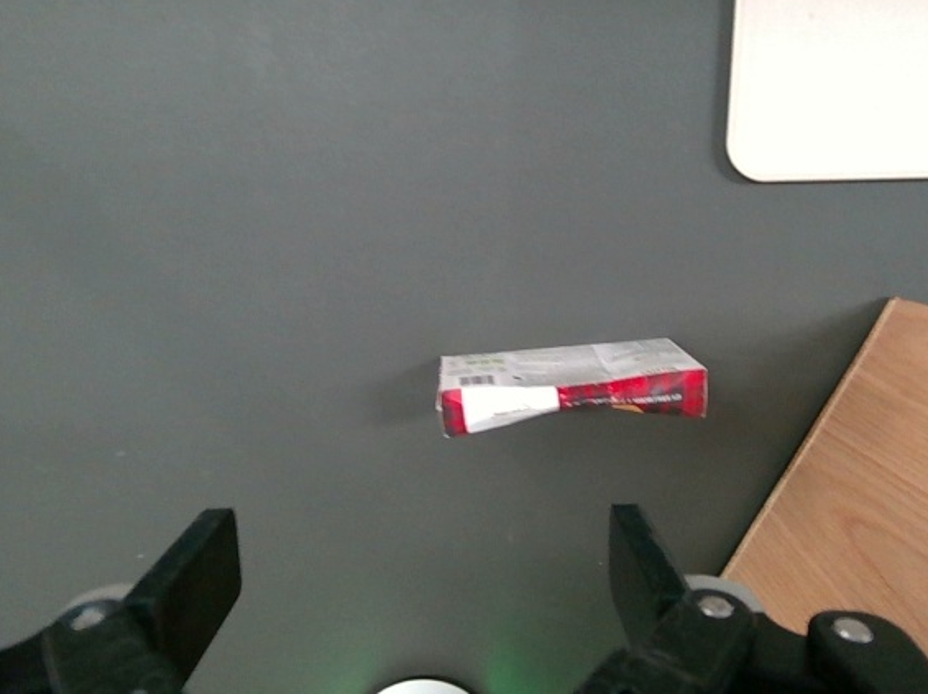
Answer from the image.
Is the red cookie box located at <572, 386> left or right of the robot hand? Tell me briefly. Hmm, right.
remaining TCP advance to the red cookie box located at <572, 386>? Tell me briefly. Roughly 329 millimeters.
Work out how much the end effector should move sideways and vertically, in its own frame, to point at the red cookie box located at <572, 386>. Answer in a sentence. It's 97 millimeters to the right and 64 millimeters down in the gripper's frame.
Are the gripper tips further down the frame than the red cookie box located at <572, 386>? Yes.
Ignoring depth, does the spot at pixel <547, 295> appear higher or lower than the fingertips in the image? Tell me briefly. In the image, the spot at pixel <547, 295> appears higher than the fingertips.
